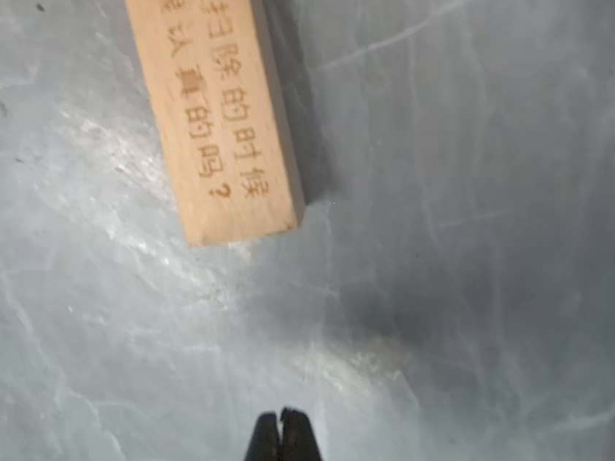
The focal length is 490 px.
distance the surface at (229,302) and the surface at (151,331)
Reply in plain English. The 3D distance between the surface at (229,302) and the surface at (151,331) comes to 2.3 centimetres.
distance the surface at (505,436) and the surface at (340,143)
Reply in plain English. The 3D distance between the surface at (505,436) and the surface at (340,143) comes to 7.7 centimetres.
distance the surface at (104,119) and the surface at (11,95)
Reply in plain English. The 3D distance between the surface at (104,119) and the surface at (11,95) comes to 2.4 centimetres.
